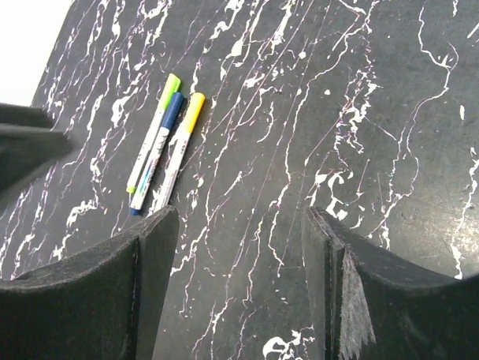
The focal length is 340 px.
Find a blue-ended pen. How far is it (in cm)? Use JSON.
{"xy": [177, 97], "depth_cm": 37.0}
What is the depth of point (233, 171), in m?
0.318
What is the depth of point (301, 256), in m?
0.264
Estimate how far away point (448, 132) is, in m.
0.230
